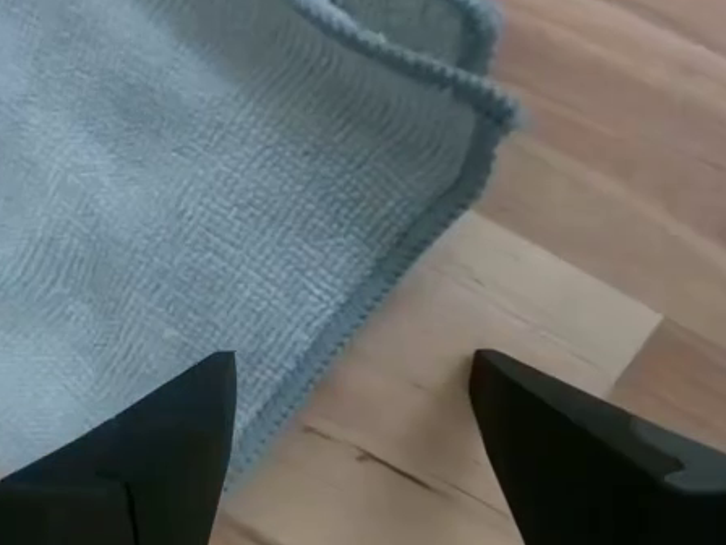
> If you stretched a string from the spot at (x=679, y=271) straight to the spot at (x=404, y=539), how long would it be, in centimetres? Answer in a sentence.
A straight line from the spot at (x=679, y=271) to the spot at (x=404, y=539) would be 8 centimetres long.
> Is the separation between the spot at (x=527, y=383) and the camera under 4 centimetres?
no
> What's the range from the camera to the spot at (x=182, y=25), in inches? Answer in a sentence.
The spot at (x=182, y=25) has a depth from the camera of 4 inches.
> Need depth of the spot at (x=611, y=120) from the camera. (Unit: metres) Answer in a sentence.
Along the camera's viewing axis, the spot at (x=611, y=120) is 0.10 metres out.
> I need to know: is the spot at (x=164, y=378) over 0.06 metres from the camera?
yes
